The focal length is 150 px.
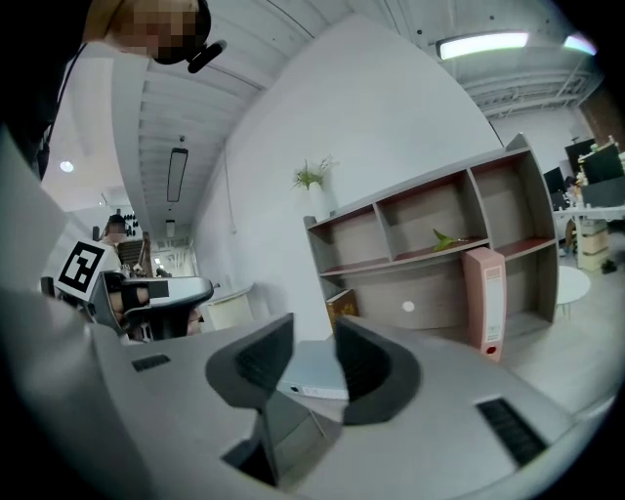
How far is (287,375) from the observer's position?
39.1cm

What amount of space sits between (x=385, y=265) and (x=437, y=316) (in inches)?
13.57

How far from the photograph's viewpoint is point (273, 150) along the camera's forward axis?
3.107ft

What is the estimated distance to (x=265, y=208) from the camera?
3.492ft

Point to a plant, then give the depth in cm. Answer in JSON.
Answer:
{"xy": [312, 190], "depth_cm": 66.5}

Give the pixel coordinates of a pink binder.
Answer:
(485, 298)

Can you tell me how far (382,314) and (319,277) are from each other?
1.110ft

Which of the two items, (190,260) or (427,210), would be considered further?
(190,260)

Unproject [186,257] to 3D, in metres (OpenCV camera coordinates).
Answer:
(-4.095, 0.414, 3.735)

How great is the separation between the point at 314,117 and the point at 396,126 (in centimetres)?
48.4

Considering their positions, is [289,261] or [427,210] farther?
[289,261]

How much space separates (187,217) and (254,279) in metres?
3.514

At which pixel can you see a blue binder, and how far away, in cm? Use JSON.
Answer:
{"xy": [317, 376], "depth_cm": 36.6}

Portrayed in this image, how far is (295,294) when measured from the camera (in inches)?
37.65

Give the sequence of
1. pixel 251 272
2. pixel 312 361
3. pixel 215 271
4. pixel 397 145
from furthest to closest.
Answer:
pixel 215 271 → pixel 251 272 → pixel 397 145 → pixel 312 361

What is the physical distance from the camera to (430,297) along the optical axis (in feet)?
1.569

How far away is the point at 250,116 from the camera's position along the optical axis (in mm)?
1144

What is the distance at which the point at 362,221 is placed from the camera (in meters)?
0.624

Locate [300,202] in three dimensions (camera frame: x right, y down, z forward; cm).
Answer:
(-9.4, -24.4, 84.3)

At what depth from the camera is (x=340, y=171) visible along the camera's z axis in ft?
2.184
